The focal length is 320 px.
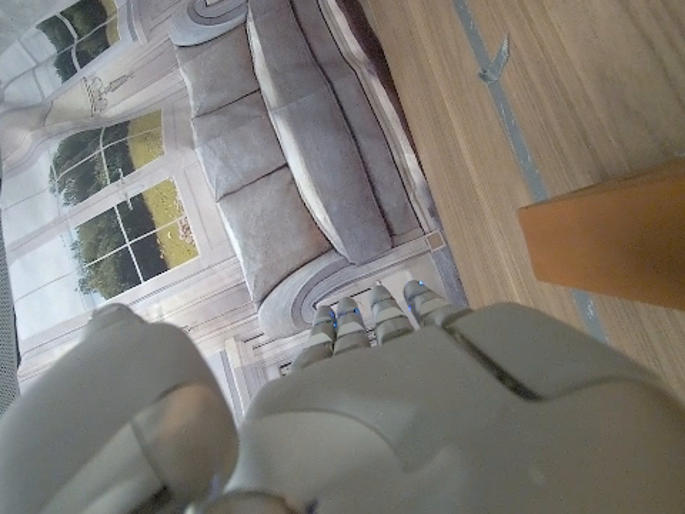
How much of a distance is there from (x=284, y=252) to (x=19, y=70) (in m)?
0.812

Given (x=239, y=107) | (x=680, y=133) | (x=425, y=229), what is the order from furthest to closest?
(x=239, y=107)
(x=425, y=229)
(x=680, y=133)

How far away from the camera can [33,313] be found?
1.802 feet

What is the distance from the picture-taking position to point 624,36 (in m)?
0.165

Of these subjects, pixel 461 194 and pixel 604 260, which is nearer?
pixel 604 260

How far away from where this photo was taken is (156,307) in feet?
1.814

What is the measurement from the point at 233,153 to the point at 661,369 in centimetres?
57.3

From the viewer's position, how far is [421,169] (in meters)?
0.555

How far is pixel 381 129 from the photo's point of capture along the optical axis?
567mm

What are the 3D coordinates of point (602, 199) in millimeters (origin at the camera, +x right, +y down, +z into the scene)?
(90, -18, 125)

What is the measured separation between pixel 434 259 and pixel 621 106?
1.181 feet

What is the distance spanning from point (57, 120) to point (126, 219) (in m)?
0.320

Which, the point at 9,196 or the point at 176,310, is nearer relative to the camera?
the point at 176,310

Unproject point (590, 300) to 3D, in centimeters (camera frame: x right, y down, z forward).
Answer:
(16.5, 2.8, 23.5)

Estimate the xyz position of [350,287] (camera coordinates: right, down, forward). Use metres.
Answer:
(0.010, 0.048, 0.531)

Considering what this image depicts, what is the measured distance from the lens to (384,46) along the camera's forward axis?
0.583 metres

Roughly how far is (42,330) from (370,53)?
79.5 centimetres

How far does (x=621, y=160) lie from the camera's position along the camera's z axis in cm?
18.4

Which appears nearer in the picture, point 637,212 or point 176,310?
point 637,212

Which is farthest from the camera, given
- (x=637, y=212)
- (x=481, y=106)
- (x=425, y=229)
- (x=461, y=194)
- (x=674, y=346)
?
(x=425, y=229)

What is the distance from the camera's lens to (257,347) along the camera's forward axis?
0.519 m

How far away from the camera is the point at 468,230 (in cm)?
42.0

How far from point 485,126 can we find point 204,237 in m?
0.461
